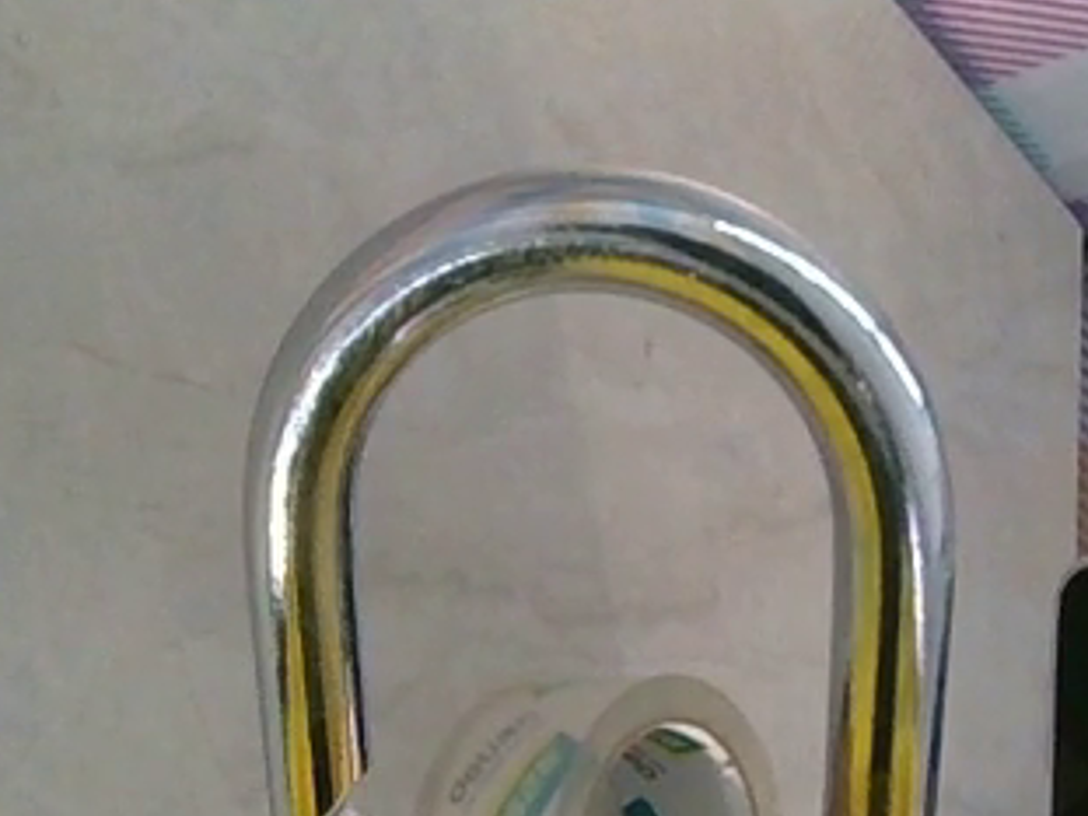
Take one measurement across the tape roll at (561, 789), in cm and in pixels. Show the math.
True size: about 9.6 cm
Edge pixels: (438, 753), (770, 767)
Size in the image = sqrt((770 - 438)^2 + (767 - 753)^2) = 332 px
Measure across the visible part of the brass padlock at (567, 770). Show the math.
True size: about 3.9 cm
Edge pixels: (271, 770), (935, 770)
Size in the image = 935 - 271 = 664 px
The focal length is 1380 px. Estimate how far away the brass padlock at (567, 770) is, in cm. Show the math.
Depth = focal length * true size / size in the image = 1380 * 3.9 / 664 = 8.1 cm
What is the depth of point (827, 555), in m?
0.53
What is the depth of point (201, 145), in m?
0.32
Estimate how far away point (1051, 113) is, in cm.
73.9
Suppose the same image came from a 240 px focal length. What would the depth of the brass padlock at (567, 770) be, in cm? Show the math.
Depth = focal length * true size / size in the image = 240 * 3.9 / 664 = 1.4 cm
